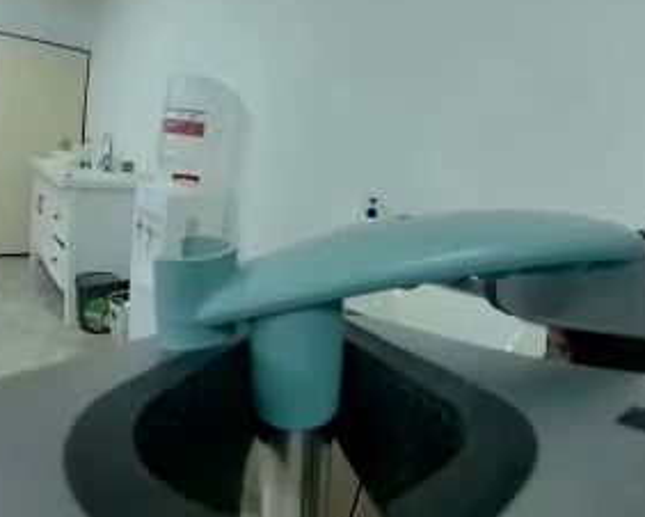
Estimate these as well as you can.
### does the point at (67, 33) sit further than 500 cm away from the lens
No

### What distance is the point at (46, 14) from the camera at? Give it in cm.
About 210.1 cm

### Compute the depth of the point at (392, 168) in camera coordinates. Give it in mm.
About 1009 mm

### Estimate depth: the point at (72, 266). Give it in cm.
About 163.8 cm

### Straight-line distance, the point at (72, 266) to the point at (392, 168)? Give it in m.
About 1.710 m

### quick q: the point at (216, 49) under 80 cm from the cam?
No

